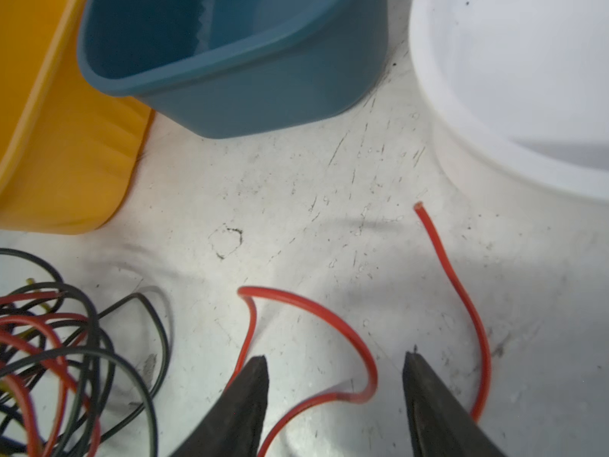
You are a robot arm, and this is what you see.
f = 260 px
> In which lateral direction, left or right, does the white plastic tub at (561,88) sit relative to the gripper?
right
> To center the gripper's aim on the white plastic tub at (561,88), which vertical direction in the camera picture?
up
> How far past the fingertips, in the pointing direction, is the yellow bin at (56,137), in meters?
~0.089 meters
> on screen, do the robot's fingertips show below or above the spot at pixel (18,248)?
below
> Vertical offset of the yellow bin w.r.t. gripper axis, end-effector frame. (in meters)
0.062 meters up
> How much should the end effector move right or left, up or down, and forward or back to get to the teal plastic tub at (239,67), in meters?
0.035 meters left / 0.092 meters up / 0.055 meters forward
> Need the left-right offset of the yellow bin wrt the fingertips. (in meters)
0.154 meters left
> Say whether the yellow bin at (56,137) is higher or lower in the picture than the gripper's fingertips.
higher
